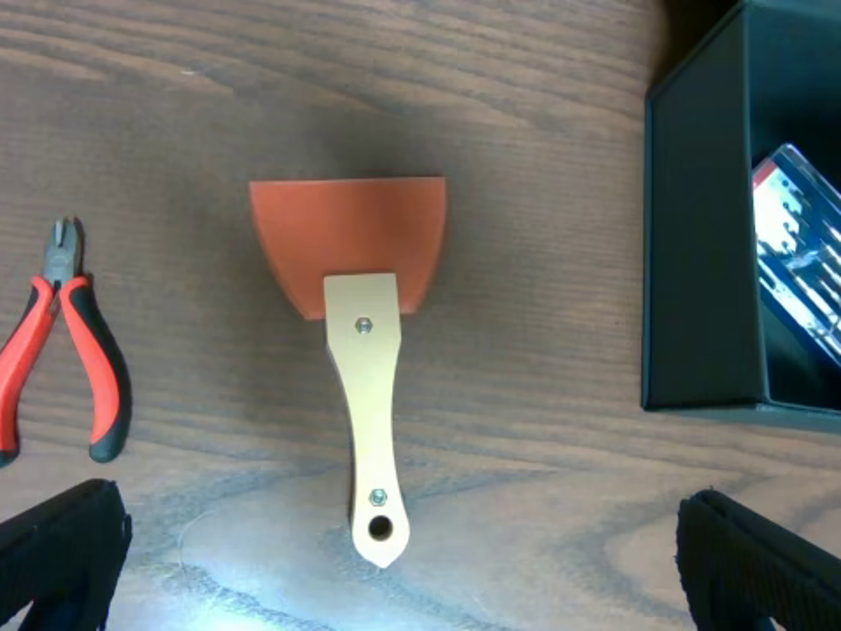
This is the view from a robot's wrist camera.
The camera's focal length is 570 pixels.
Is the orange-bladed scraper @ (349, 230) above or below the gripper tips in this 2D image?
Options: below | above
above
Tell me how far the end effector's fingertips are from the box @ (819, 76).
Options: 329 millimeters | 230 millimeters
329 millimeters
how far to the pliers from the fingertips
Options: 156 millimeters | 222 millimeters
222 millimeters
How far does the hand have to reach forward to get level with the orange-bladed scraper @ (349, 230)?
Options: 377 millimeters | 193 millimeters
193 millimeters
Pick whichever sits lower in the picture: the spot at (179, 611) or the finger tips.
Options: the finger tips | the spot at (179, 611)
the spot at (179, 611)
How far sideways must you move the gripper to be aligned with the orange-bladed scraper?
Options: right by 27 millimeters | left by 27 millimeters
left by 27 millimeters
